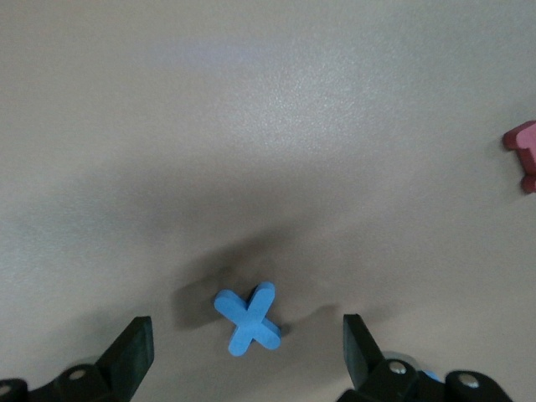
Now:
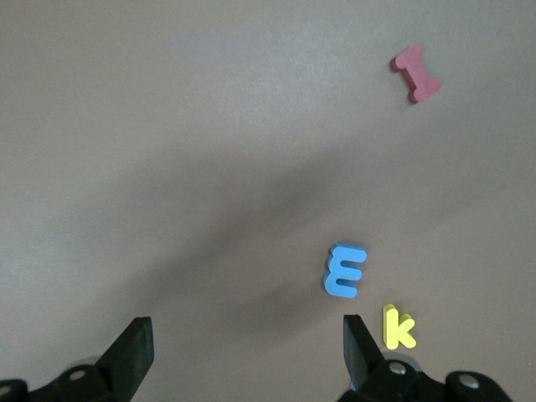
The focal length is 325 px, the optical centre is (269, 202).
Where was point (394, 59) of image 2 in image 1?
[512, 133]
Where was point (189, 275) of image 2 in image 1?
[196, 387]
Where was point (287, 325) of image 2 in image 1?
out of view
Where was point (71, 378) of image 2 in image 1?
on the gripper
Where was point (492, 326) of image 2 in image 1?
out of view
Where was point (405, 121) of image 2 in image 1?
[513, 214]
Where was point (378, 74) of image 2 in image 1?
[485, 147]
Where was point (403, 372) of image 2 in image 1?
on the gripper
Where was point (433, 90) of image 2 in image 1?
out of view
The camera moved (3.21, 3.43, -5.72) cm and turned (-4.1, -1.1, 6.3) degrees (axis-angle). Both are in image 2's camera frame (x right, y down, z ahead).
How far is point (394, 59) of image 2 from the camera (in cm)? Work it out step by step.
In image 1: (512, 133)
Lens distortion: small
With the camera's turn undone = (512, 133) rotated by (4.1, 1.1, -6.3) degrees = (516, 79)
Disparity in x = 516 − 394 = 122 px
Pixels from centre = 516 − 269 = 247 px
Depth = (focal length × move right − pixels from centre × move ahead) / disparity = (325 × 3.21 − 247 × (-5.72)) / 122 = (1043.25 − (-1412.84)) / 122 = 2456.09 / 122 = 20.1 cm
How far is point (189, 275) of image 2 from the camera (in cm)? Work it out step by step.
In image 1: (196, 387)
Lens distortion: small
With the camera's turn undone = (196, 387) rotated by (4.1, 1.1, -6.3) degrees = (224, 363)
Disparity in y = 363 − 275 = 88 px
Pixels from centre = 363 − 202 = 161 px
Depth = (focal length × move down − pixels from centre × move ahead) / disparity = (325 × 3.43 − 161 × (-5.72)) / 88 = (1114.75 − (-920.92)) / 88 = 2035.67 / 88 = 23.1 cm
